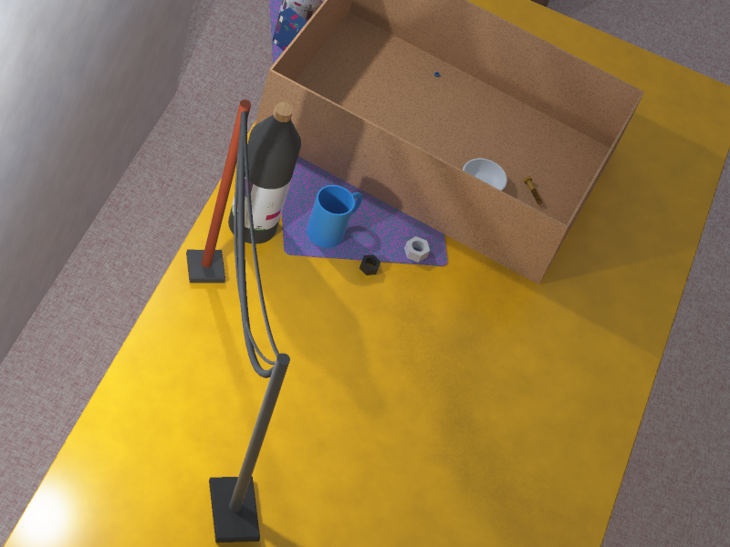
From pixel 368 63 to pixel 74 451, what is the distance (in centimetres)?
105.5

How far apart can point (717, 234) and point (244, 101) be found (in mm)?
1980

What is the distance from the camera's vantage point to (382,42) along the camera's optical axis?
342.3cm

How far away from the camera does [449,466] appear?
2872mm

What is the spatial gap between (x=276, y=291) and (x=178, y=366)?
0.243 m

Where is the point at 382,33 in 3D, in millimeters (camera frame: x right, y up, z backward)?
(35, 478, -3439)

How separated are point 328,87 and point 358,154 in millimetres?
245

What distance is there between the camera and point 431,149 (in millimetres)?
3281

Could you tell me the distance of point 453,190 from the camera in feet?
10.101

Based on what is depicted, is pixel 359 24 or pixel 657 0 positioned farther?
pixel 657 0

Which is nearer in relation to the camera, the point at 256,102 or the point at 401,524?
the point at 401,524

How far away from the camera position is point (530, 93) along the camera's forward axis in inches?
133.23

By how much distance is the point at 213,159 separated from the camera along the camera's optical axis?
411.4cm

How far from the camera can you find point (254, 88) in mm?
4278

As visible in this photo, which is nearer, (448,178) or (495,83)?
(448,178)

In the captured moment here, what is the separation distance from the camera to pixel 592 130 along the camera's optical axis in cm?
337.7

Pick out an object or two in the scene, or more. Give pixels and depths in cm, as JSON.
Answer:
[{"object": "nut", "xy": [416, 253], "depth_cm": 309.8}, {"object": "mug", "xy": [331, 215], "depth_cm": 301.5}]

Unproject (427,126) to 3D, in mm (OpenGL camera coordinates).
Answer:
(120, 282, -3315)
